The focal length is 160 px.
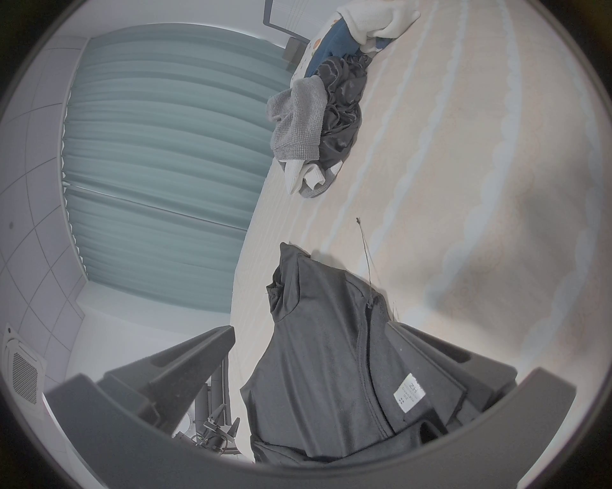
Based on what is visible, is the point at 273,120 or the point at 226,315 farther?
the point at 226,315

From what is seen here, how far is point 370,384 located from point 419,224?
149mm

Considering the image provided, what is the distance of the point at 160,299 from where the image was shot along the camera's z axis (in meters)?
1.86

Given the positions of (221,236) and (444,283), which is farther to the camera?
(221,236)

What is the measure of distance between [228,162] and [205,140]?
0.957ft

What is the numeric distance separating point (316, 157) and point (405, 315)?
0.23m

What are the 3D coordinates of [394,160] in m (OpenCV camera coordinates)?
(0.098, -0.093, 0.158)

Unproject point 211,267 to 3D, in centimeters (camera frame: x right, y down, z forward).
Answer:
(-115.7, 28.2, 186.5)

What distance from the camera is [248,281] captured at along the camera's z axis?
2.592ft

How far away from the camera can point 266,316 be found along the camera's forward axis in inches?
16.37

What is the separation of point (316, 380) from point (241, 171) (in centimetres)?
157.7

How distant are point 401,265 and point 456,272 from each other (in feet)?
0.16

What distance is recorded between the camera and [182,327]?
73.55 inches

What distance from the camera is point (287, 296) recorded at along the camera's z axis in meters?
0.30

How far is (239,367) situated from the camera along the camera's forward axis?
637mm

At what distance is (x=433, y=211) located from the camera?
0.11 m

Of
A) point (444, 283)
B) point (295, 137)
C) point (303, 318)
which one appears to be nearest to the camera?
point (444, 283)

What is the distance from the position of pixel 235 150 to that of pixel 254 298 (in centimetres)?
129.7

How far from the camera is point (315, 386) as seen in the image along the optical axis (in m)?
0.17

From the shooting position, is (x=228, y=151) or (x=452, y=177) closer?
(x=452, y=177)

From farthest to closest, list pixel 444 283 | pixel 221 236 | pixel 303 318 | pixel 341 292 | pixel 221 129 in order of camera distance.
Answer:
1. pixel 221 236
2. pixel 221 129
3. pixel 303 318
4. pixel 341 292
5. pixel 444 283

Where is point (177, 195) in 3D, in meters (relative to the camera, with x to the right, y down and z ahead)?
(-1.241, -0.479, 1.320)

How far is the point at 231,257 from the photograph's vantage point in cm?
185.4
